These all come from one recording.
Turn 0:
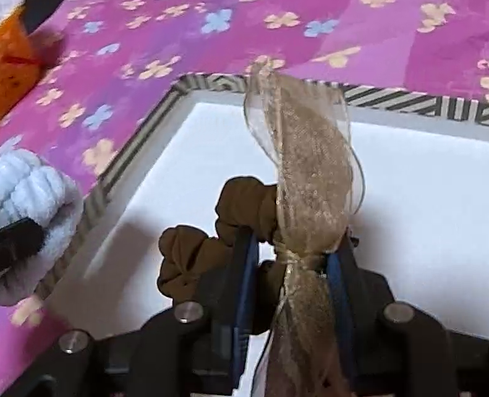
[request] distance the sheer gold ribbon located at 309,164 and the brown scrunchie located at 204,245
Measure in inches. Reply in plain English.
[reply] Straight-line distance, the sheer gold ribbon located at 309,164 to the brown scrunchie located at 204,245: 2.1 in.
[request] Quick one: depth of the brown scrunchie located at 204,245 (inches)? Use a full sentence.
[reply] The depth at the brown scrunchie located at 204,245 is 5.5 in.
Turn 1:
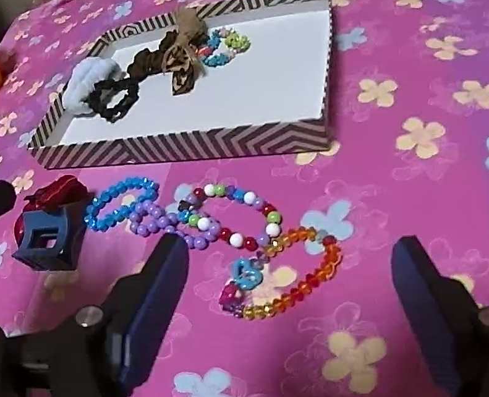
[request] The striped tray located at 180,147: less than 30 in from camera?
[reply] Yep.
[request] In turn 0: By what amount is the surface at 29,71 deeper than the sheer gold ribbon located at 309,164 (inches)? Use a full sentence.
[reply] Along the optical axis, the surface at 29,71 is offset behind the sheer gold ribbon located at 309,164 by 14.7 in.
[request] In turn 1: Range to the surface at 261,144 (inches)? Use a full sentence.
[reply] Measured from the camera, the surface at 261,144 is 11.5 in away.
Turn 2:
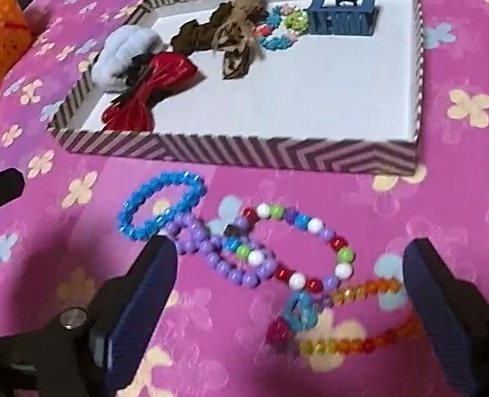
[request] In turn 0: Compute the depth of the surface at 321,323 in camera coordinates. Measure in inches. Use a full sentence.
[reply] The surface at 321,323 sits 3.8 in from the camera.
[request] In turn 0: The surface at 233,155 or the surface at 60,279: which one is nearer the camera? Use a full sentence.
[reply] Between the surface at 233,155 and the surface at 60,279, the one more in the foreground is the surface at 60,279.
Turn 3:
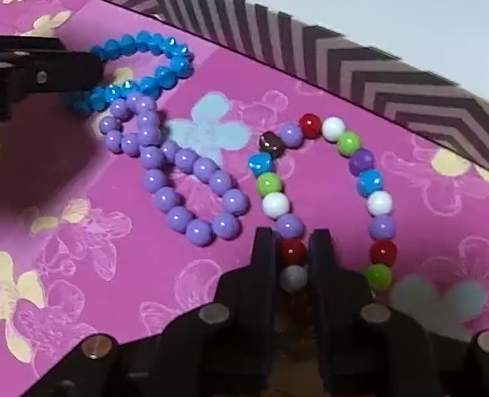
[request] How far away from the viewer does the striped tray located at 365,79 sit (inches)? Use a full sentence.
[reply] The depth at the striped tray located at 365,79 is 5.2 in.
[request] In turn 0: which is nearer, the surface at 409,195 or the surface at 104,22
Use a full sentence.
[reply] Of the surface at 409,195 and the surface at 104,22, the one in front from the camera's view is the surface at 409,195.
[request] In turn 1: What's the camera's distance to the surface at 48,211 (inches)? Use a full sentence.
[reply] Along the camera's viewing axis, the surface at 48,211 is 11.8 in out.
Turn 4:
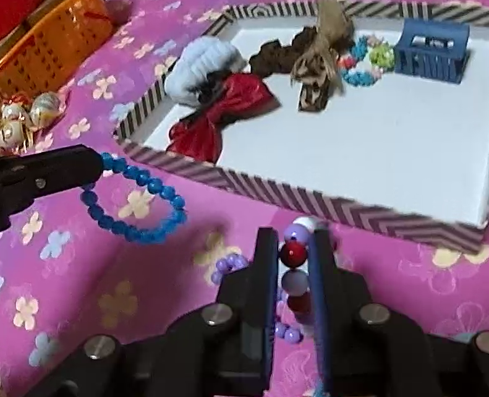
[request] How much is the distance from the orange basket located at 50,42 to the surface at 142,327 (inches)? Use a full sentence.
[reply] The straight-line distance between the orange basket located at 50,42 and the surface at 142,327 is 21.0 in.
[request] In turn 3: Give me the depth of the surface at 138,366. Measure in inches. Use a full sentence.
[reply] From the look of it, the surface at 138,366 is 2.9 in from the camera.
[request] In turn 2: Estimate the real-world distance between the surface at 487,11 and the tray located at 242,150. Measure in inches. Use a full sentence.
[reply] From the surface at 487,11 to the tray located at 242,150 it is 10.9 in.
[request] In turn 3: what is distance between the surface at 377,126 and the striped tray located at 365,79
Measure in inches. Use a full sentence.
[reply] The real-world distance between the surface at 377,126 and the striped tray located at 365,79 is approximately 0.9 in.
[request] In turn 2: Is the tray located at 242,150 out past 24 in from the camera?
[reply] Nope.
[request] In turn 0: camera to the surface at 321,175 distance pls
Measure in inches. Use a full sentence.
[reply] The distance between the camera and the surface at 321,175 comes out to 4.2 in.
